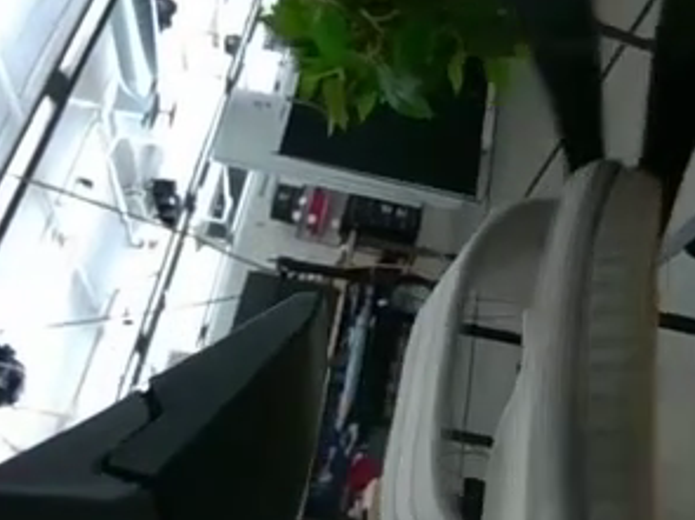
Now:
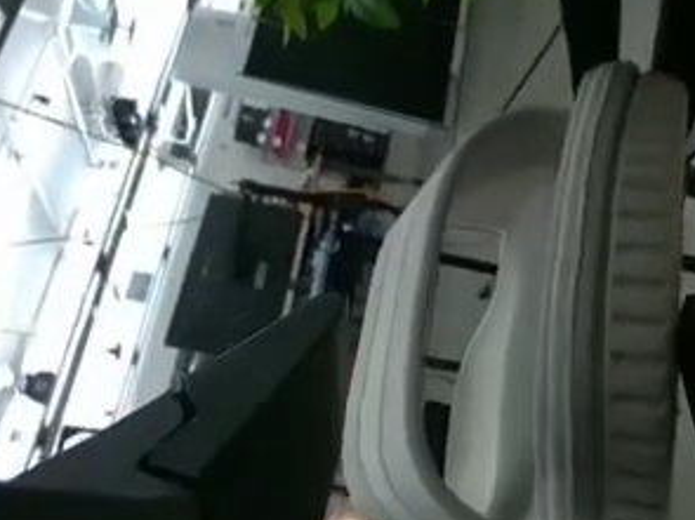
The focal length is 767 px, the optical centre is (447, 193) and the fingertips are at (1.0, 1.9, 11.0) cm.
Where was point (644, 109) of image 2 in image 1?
[619, 202]
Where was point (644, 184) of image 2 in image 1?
[618, 262]
